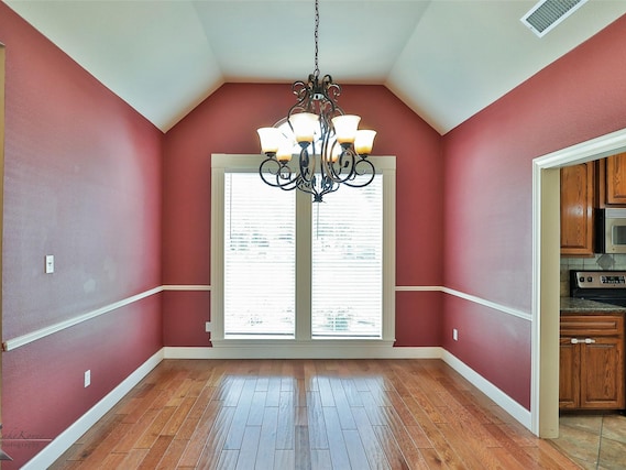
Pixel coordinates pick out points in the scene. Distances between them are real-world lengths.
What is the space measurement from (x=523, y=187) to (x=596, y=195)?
868 millimetres

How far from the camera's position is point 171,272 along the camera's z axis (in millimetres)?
4482

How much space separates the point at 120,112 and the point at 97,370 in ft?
7.13

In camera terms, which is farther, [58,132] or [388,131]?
[388,131]

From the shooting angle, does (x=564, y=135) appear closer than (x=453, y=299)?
Yes

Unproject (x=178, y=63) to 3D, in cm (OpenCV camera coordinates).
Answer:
(-120, -153, 343)

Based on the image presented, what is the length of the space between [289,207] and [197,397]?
2200 mm

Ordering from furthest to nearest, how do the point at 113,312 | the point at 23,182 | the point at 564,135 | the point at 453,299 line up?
the point at 453,299
the point at 113,312
the point at 564,135
the point at 23,182

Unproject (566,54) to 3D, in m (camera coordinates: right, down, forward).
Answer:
(1.66, -1.19, 2.52)

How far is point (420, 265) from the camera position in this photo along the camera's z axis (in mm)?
4607

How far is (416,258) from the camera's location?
460 centimetres

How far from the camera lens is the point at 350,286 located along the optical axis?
452 cm

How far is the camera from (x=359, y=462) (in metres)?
2.45

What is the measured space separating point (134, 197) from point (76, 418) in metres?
1.94

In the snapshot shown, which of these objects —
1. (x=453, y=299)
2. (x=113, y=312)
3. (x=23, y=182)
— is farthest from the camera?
(x=453, y=299)

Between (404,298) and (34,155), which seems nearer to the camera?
(34,155)

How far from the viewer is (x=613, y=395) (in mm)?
3103

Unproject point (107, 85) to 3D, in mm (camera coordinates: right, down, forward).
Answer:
(-1670, -1214, 3107)

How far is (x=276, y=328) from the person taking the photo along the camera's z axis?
14.7 feet

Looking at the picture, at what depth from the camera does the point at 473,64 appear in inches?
125

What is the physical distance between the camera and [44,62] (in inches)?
91.6

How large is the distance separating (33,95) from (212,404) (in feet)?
8.58

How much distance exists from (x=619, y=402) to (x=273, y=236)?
138 inches
